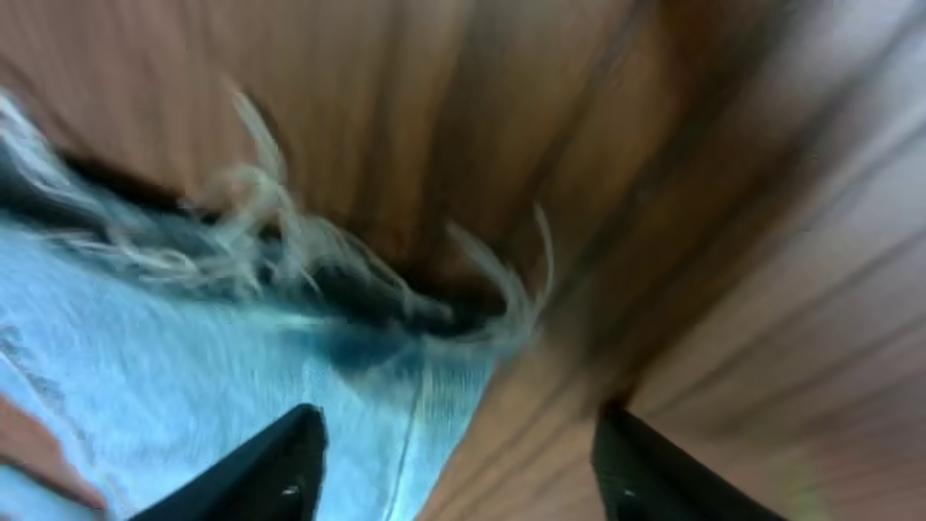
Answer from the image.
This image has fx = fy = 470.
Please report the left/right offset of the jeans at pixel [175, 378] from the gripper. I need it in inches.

left by 2.9 inches

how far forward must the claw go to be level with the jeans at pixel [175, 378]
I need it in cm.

2.5 centimetres

